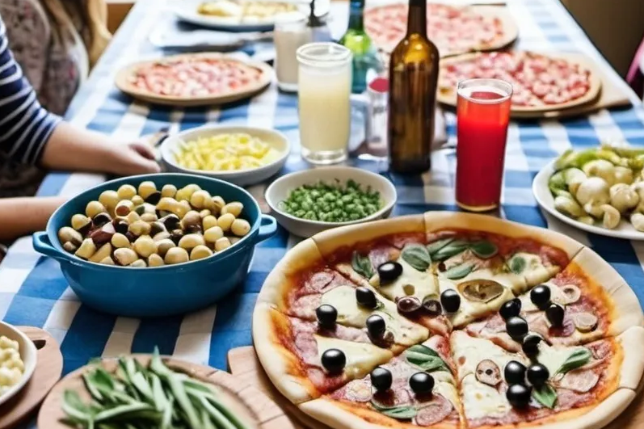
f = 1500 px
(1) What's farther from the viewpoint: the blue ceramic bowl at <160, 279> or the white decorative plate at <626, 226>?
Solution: white decorative plate
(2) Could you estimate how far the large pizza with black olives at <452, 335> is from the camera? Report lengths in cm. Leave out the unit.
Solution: 147.2
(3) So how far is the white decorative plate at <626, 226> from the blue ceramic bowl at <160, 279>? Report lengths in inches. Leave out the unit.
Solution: 21.1
